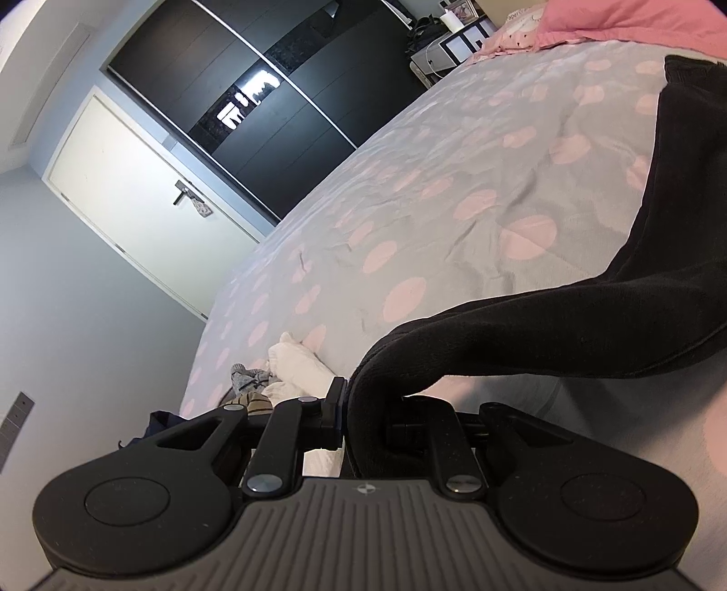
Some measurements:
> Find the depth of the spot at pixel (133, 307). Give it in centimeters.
The spot at pixel (133, 307) appears at a camera distance of 189.5 cm.
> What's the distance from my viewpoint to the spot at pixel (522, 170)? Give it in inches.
Measured from the camera, the spot at pixel (522, 170) is 17.0 in away.
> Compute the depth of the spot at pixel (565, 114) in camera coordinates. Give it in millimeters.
Looking through the camera, the spot at pixel (565, 114) is about 437 mm away.
